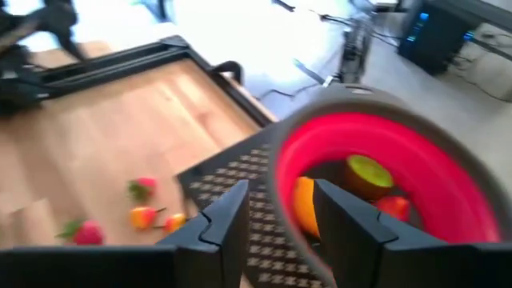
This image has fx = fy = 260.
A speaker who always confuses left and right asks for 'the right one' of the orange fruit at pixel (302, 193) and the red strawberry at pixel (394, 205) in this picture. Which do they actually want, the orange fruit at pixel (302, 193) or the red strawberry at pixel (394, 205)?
The orange fruit

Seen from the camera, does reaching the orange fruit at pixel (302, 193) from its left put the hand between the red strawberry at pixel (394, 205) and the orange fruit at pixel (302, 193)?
No

